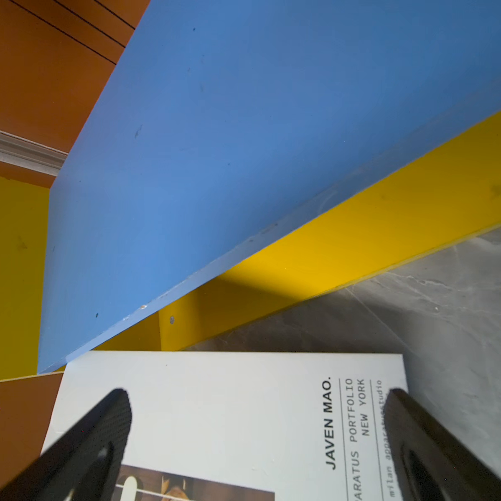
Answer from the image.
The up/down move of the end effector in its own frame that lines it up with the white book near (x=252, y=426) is 0.08 m down.
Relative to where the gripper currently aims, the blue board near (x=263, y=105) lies 0.00 m to the right and 0.08 m up.
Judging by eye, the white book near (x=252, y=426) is 0.17 m from the camera.
